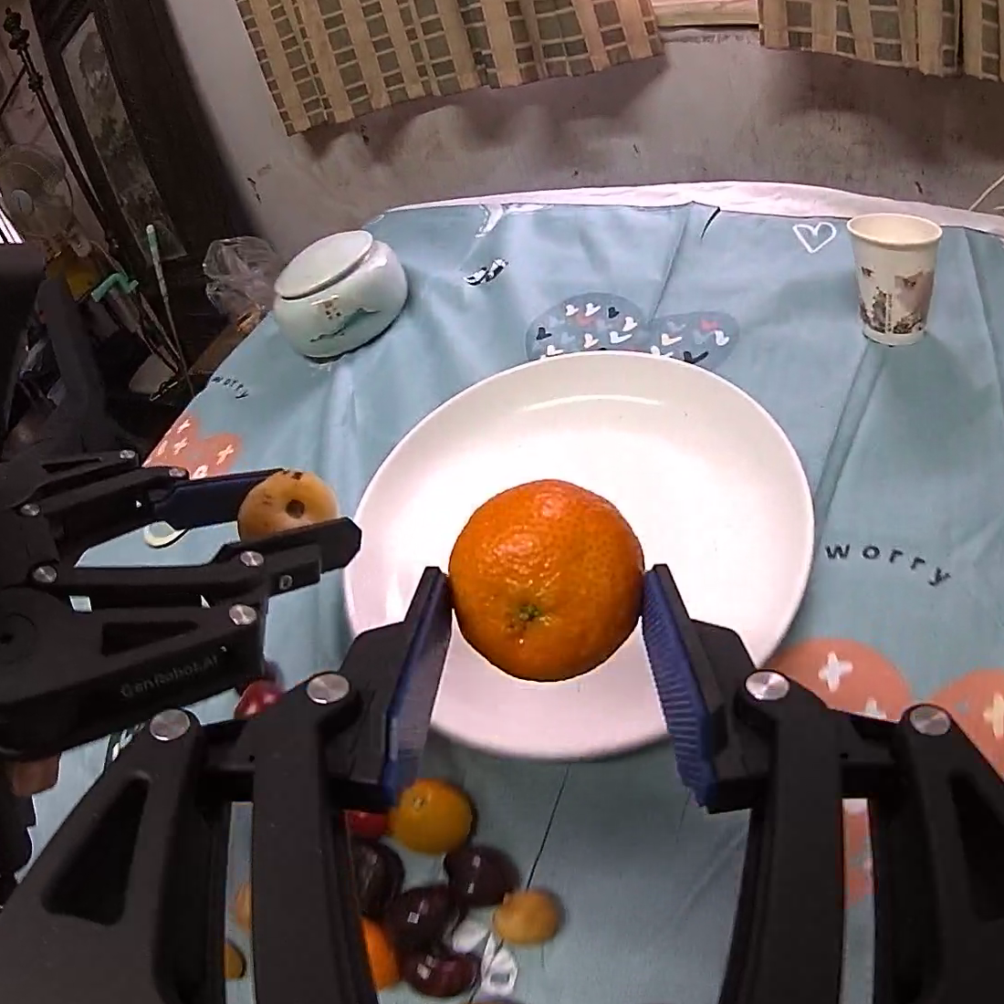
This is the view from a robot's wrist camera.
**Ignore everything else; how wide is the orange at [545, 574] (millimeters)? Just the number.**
41

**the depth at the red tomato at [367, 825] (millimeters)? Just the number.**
207

